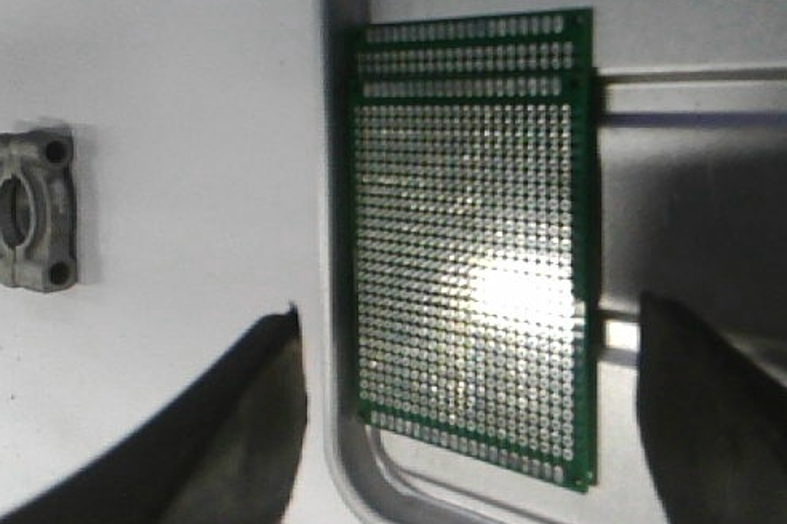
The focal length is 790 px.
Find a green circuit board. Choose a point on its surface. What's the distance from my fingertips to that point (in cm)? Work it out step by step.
Where the fingertips would meet: pixel (474, 366), depth ≈ 11.7 cm
Green circuit board: pixel (471, 109), depth ≈ 16.1 cm
Forward = object depth - fingertip depth = 16.1 - 11.7 = 4.4 cm
Right of the fingertips ≈ 0.0 cm
Down from the fingertips ≈ -4.0 cm
Straight-line distance = √(forward² + right² + down²) = √(4.4² + 0.0² + (-4.0)²) = 5.9 cm
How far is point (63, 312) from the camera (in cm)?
27.7
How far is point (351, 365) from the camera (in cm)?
18.4
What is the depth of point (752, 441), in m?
0.077
